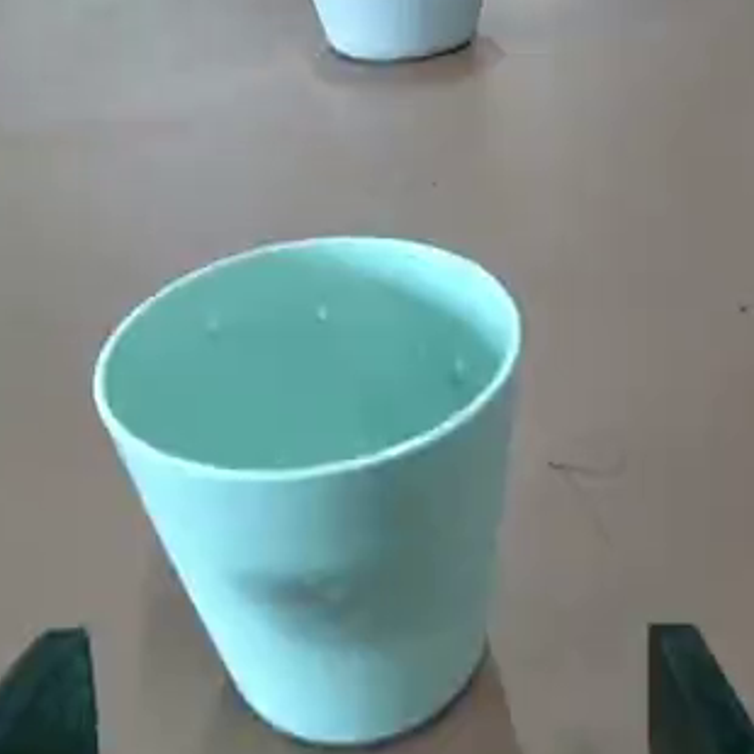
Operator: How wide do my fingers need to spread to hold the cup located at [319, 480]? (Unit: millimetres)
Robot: About 66 mm
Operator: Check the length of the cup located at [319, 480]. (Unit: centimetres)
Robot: About 10.1 cm
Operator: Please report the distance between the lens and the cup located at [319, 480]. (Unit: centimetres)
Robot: About 14.0 cm
